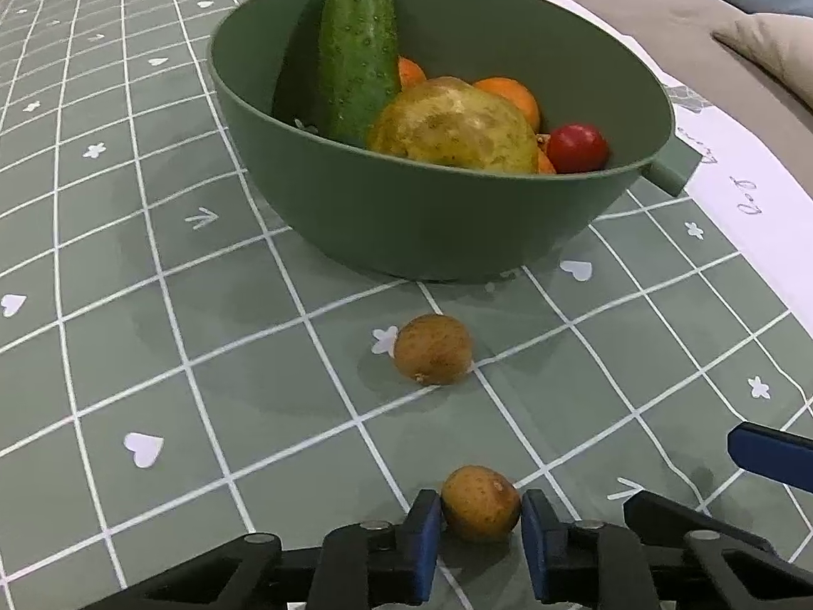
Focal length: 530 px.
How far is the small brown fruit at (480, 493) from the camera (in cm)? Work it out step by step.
Actual size ≈ 2.2 cm
Edge pixels: (480, 466), (480, 541)
Size in the image = 541 - 466 = 75 px
Distance from the camera = focal length × actual size / size in the image = 530 × 2.2 / 75 = 15.5 cm
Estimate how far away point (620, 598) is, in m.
0.075
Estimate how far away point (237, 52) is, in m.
0.174
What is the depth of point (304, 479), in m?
0.166
